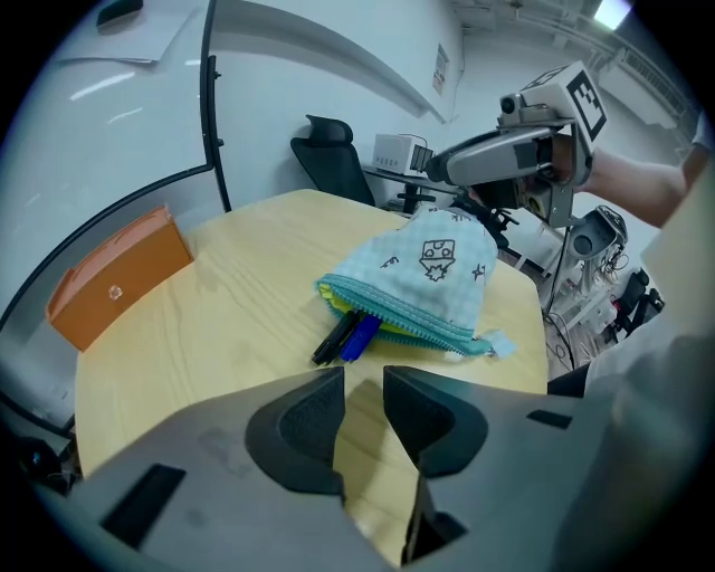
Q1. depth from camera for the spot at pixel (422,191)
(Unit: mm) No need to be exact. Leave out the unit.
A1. 976

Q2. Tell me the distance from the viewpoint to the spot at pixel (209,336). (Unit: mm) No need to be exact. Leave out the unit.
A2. 122

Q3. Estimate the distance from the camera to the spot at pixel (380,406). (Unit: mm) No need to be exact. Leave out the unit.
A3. 102

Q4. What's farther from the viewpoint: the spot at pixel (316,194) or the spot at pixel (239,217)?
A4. spot at pixel (316,194)

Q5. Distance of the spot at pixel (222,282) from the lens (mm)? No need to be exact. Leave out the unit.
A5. 169

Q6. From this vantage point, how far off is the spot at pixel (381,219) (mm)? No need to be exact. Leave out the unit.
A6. 317

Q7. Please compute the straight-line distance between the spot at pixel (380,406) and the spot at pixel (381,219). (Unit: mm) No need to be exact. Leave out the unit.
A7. 304

